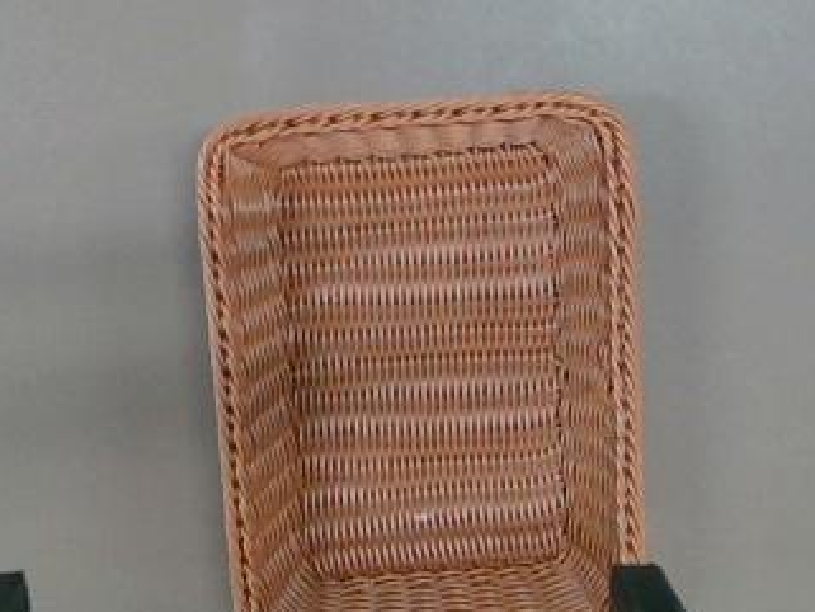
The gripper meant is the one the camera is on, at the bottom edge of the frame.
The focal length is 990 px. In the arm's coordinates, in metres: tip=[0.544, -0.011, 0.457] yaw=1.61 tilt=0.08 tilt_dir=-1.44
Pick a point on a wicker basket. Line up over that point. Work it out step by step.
Wicker basket: pixel (422, 260)
Spot straight below the gripper: (423, 235)
Error right in the picture ≈ 0.000 m
Error up in the picture ≈ -0.015 m
Picture right, in the arm's axes = (cos(yaw), sin(yaw)) = (cos(1.61), sin(1.61)) = (-0.039, 0.999)
Picture up, in the arm's axes = (-sin(yaw), cos(yaw)) = (-0.999, -0.039)
Move = error right · picture right + error up · picture up = 0.000 · (-0.039, 0.999) + (-0.015) · (-0.999, -0.039) = (0.015, 0.001) m
Target = tip + move = (0.544, -0.011) + (0.015, 0.001) = (0.559, -0.010) m
Length of the move = √(0.015² + 0.001²) = 0.015 m
Already lined up (within 0.02 m)? 0.015 < 0.02, so yes
